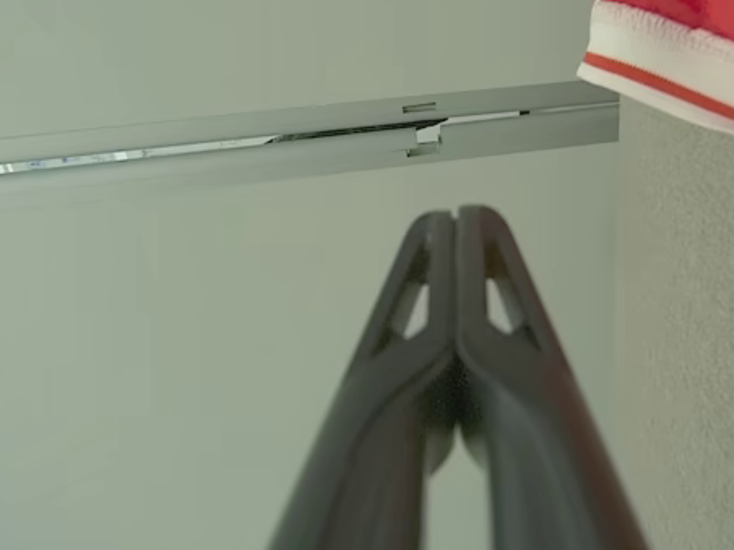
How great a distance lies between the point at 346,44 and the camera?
77.2 cm

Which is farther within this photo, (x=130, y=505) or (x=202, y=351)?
(x=130, y=505)

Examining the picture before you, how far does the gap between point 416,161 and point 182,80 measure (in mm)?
252

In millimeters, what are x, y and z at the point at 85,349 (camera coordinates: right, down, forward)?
(-329, 84, 985)

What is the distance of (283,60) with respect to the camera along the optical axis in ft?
2.57

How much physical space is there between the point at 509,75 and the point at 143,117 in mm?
375

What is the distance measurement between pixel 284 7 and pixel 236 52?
6.8 centimetres

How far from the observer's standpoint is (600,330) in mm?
952

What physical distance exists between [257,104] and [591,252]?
404 millimetres

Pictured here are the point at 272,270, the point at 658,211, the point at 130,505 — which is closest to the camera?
the point at 658,211

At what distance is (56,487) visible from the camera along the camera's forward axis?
1118 mm

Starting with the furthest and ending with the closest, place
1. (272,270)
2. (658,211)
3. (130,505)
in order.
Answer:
(130,505), (272,270), (658,211)

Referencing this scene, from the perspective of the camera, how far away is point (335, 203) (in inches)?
34.20

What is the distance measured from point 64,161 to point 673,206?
26.19 inches

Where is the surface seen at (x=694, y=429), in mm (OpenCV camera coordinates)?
(150, 71, 369)

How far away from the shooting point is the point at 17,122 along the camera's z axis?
82.4cm

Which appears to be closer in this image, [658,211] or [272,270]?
[658,211]

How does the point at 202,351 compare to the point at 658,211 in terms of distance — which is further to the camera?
the point at 202,351

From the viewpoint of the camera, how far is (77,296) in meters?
0.94

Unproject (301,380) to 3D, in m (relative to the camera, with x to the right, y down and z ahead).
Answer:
(-0.078, 0.125, 1.006)

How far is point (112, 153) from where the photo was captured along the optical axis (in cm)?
83.8

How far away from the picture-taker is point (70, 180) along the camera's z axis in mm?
853

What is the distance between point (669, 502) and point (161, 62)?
0.61 meters
